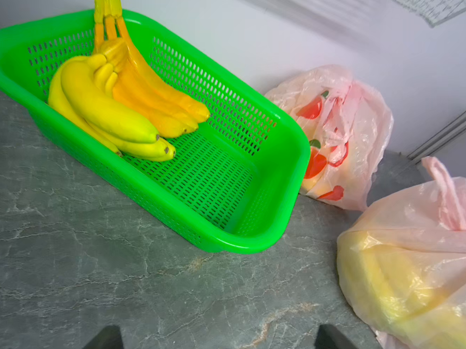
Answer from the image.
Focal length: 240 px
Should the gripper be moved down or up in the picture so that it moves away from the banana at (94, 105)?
down

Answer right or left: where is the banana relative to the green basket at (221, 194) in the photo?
left

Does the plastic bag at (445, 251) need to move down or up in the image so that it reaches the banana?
up

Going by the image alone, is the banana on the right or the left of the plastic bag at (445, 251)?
left

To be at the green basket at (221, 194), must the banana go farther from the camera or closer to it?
farther

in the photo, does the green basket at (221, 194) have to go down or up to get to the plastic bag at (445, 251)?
down

